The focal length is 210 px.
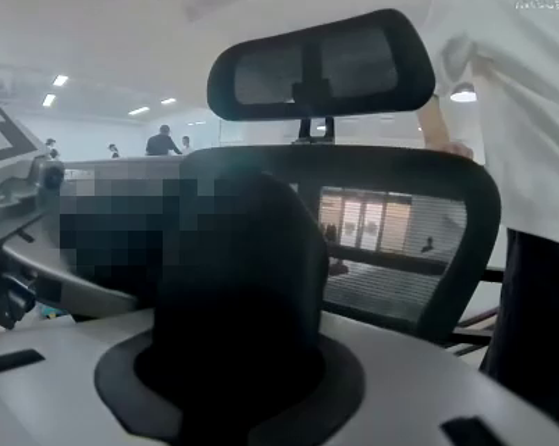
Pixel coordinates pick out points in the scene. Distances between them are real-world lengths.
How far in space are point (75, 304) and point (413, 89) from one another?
1.267ft

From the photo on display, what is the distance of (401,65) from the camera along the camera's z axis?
0.733 feet

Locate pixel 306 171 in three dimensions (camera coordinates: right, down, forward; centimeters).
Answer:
(4.6, -8.3, 33.9)

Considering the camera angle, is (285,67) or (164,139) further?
(164,139)

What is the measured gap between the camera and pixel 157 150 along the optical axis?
347.6cm

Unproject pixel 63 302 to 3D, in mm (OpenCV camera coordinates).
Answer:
(-112, 48, 76)

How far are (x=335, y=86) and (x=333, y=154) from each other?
0.367ft

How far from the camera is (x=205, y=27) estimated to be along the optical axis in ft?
9.145

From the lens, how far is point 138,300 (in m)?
0.103

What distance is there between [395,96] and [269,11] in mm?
4066

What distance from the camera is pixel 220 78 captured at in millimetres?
316

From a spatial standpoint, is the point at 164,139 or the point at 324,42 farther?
the point at 164,139

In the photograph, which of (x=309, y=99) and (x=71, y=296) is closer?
(x=71, y=296)

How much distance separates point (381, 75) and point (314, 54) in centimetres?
12.4

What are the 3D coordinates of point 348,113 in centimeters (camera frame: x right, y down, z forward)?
(11.1, -16.5, 29.8)

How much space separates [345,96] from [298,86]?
0.278 feet

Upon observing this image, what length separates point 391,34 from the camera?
0.696 ft

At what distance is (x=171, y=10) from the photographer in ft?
6.953

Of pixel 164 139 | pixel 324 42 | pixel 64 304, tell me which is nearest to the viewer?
pixel 64 304

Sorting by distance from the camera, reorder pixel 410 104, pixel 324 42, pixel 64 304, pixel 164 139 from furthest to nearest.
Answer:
pixel 164 139, pixel 324 42, pixel 410 104, pixel 64 304

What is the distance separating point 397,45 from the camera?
0.214m

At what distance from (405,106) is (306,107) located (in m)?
0.154

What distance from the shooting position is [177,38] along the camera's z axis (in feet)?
8.771
